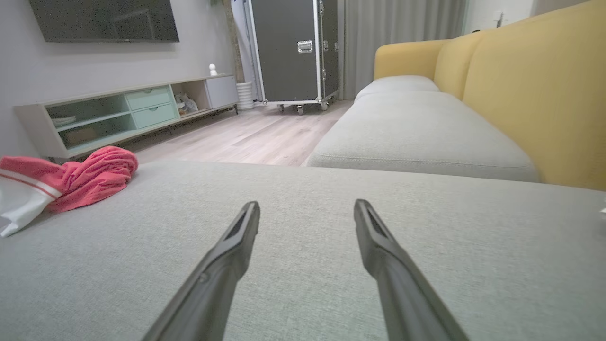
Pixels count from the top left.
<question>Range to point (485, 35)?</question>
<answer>117.6cm or so.</answer>
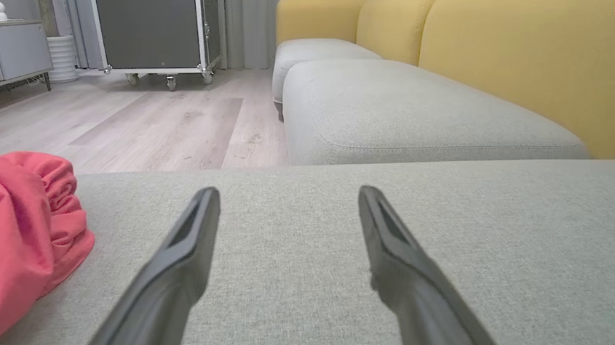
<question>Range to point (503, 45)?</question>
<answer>107.4cm or so.</answer>
